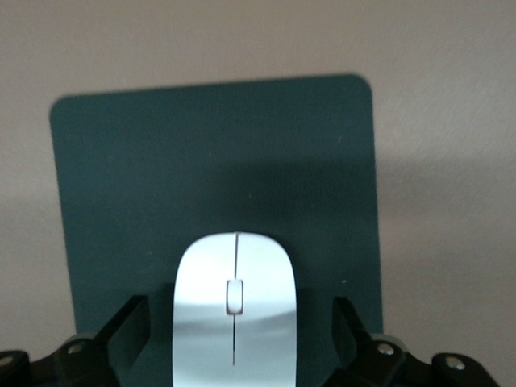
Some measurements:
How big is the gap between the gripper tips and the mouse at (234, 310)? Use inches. Approx. 1.0 in.
